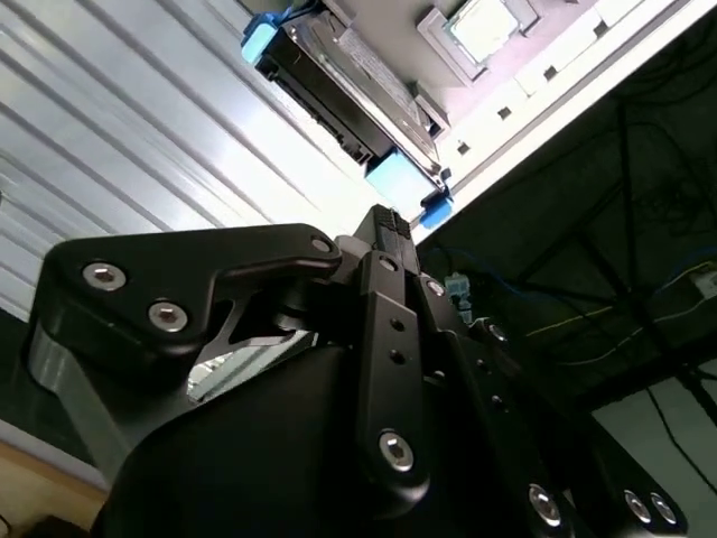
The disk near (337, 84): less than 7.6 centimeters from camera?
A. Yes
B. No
B.
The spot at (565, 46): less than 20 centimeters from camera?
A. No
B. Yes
A.
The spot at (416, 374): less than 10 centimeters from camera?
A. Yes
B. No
A.
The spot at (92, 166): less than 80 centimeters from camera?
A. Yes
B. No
A.
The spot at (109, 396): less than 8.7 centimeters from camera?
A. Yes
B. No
A.
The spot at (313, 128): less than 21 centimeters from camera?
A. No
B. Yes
A.
